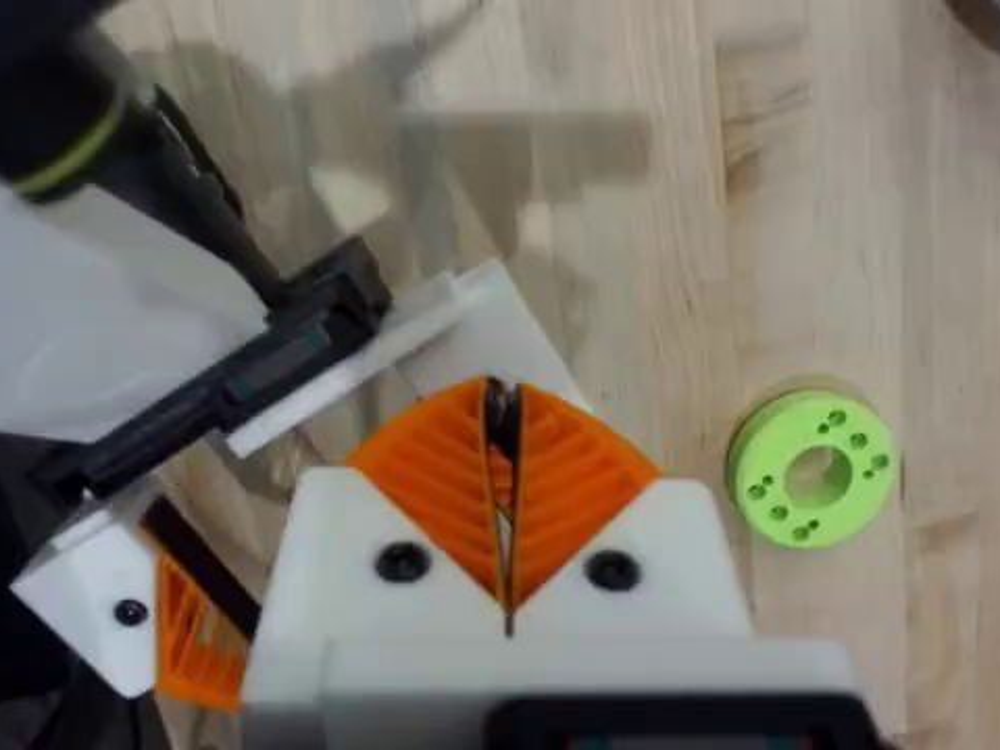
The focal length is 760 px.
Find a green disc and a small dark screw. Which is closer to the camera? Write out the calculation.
Green disc: pixel (809, 469), depth ≈ 42.7 cm
Small dark screw: pixel (403, 559), depth ≈ 14.0 cm
Depths: 14.0 < 42.7
Answer: small dark screw
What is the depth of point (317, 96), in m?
0.359
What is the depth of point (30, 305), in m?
0.138
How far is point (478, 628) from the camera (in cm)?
12.7
